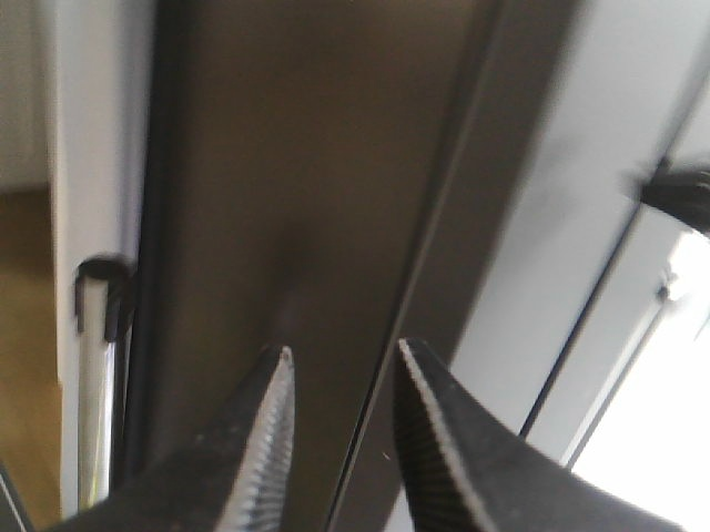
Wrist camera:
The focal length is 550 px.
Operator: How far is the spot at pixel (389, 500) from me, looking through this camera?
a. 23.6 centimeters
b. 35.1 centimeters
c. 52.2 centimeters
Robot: a
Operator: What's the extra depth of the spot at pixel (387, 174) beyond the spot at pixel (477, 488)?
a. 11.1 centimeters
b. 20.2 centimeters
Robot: a
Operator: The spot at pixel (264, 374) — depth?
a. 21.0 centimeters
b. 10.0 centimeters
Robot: b
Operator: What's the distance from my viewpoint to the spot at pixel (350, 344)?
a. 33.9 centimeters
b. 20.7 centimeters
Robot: b
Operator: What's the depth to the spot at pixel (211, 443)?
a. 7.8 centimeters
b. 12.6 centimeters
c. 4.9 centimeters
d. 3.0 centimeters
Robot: a
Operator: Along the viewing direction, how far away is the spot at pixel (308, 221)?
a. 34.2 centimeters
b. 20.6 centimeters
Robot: b
